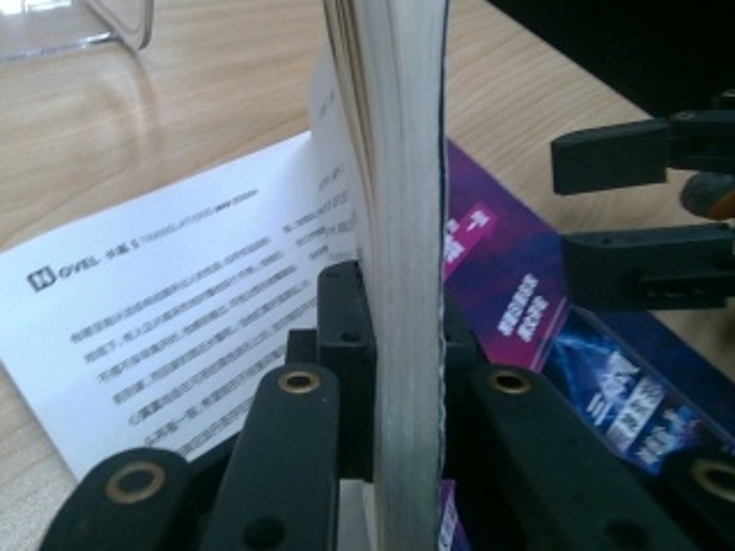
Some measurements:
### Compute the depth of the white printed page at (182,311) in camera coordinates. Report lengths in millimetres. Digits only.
144

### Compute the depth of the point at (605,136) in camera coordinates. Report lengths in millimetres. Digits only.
199

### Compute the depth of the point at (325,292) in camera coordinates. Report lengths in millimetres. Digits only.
97

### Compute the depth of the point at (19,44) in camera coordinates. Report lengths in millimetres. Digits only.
189

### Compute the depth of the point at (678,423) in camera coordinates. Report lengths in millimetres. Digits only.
172

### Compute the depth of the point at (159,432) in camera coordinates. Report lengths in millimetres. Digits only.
123

